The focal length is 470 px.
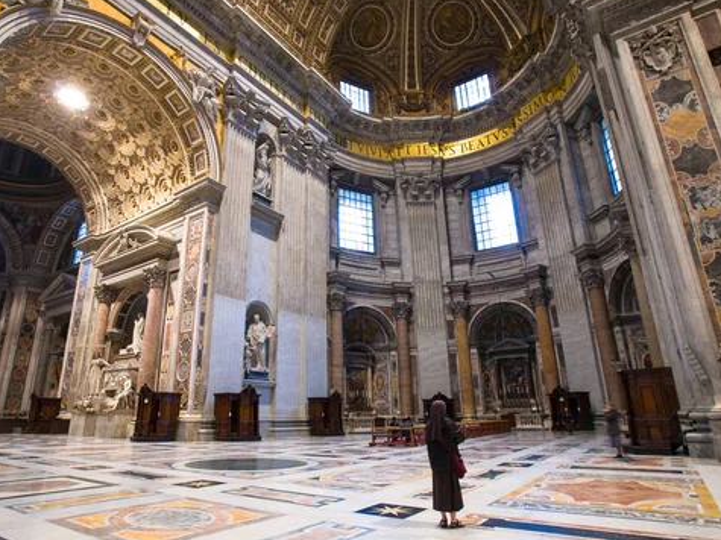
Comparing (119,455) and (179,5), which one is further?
(179,5)

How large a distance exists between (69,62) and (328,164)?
28.9ft

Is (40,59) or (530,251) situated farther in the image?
(530,251)

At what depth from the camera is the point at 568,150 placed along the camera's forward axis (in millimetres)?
16506

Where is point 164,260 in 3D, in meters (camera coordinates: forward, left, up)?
(12.47, 5.36, 0.27)

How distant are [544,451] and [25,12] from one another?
40.7ft

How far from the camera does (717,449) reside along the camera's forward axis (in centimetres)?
609

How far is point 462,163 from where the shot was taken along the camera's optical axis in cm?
2020

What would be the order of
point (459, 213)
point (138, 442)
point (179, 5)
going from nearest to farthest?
point (138, 442) < point (179, 5) < point (459, 213)

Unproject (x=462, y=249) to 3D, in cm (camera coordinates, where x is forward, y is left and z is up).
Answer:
(1960, -415, 86)

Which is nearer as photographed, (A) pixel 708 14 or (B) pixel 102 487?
(B) pixel 102 487

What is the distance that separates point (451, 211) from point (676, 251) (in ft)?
44.0

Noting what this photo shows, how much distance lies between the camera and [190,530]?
2.62 meters

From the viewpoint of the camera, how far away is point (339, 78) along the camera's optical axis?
20.8 meters

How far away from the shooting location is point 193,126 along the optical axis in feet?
41.2

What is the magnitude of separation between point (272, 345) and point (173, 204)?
4.82 meters

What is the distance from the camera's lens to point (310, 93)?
1670 cm

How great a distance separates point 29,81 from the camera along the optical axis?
11.5 m

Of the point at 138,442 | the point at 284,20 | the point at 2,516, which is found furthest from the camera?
the point at 284,20

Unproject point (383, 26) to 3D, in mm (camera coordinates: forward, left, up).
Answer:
(21240, -1004, 11097)

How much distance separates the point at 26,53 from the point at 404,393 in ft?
50.4

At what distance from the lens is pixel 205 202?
12099 millimetres

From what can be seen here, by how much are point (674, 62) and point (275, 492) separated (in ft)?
28.0
